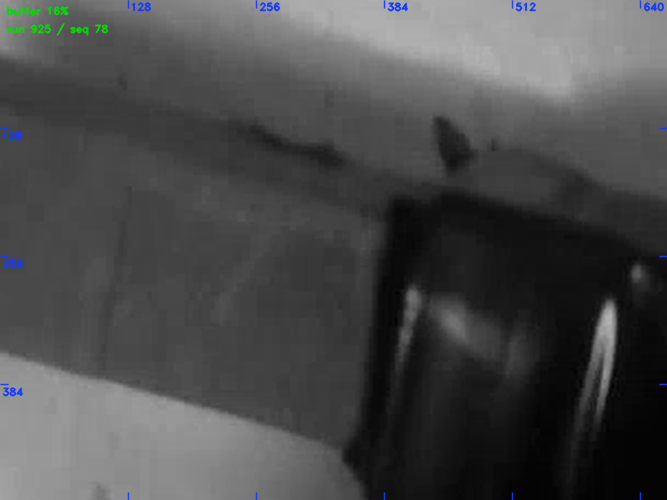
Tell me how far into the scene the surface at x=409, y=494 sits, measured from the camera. 9.1 cm or so.
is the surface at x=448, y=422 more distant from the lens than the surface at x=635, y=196 no
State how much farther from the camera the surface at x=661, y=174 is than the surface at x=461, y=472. Roughly 2.2 cm farther from the camera.
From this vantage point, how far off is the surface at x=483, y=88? The camera is 11.5 cm from the surface at x=483, y=88.
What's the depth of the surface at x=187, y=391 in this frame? Somewhere near 9.8 cm.
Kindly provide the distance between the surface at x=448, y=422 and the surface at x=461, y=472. Around 0.4 cm.
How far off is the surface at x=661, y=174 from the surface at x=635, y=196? roughly 0.3 cm
